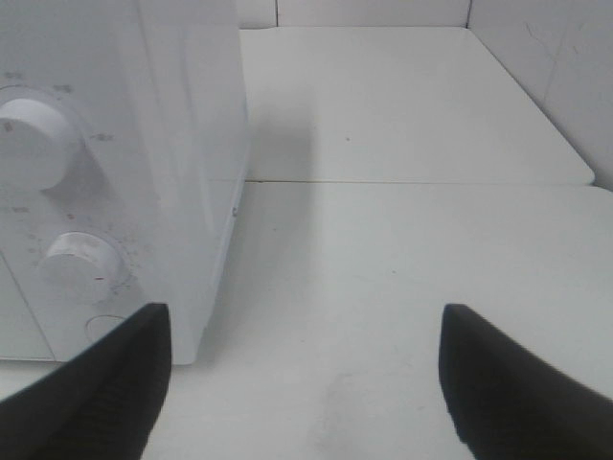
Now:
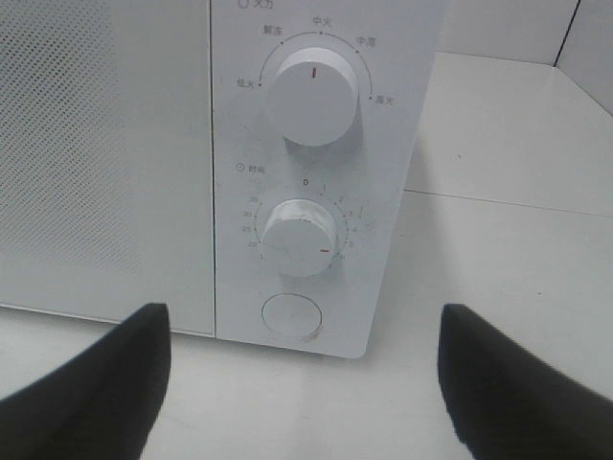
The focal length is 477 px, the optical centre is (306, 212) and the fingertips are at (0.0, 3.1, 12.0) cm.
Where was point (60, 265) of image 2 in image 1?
out of view
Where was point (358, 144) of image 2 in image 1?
[102, 178]
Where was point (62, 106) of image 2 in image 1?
out of view
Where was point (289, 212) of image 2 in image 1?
[56, 247]
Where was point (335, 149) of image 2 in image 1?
[82, 184]
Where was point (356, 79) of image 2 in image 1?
[68, 122]
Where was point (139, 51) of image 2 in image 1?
out of view
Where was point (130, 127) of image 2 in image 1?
out of view
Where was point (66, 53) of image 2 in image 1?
out of view
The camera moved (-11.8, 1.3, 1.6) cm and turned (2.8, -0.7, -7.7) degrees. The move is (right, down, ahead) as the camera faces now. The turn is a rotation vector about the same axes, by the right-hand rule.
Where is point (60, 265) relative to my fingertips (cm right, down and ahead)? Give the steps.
In image 1: out of view, so can't triangulate
Depth by eye ≈ 28.4 cm
Right of the camera ≈ -14.5 cm
Down from the camera ≈ 3.2 cm
Offset = (right, down, depth) - fingertips = (-14.5, 3.2, 28.4) - (0.0, 3.1, 12.0) = (-14.5, 0.1, 16.4) cm
Would closing now pinch that exact spot? no
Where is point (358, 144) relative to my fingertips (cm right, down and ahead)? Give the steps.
In image 1: (102, 178)
Lens distortion: small
With the camera's turn undone = (102, 178) rotated by (-2.8, 0.7, 7.7) degrees = (114, 175)
Disparity in x = 114 - 358 = -244 px
Pixels from centre = 114 - 306 = -192 px
Depth = (focal length · move right - pixels from centre · move ahead) / disparity = (477 · (-11.8) - (-192) · 1.6) / (-244) = (-5628.6 - (-307.2)) / (-244) = -5321.4 / (-244) = 21.8 cm
Right of the camera = (x - centre x) · depth / focal length = (358 - 306) · 21.8 / 477 = 2.4 cm
Down from the camera = (y - centre y) · depth / focal length = (144 - 212) · 21.8 / 477 = -3.1 cm
Offset = (right, down, depth) - fingertips = (2.4, -3.1, 21.8) - (0.0, 3.1, 12.0) = (2.4, -6.2, 9.8) cm
Would closing now pinch that exact spot? no
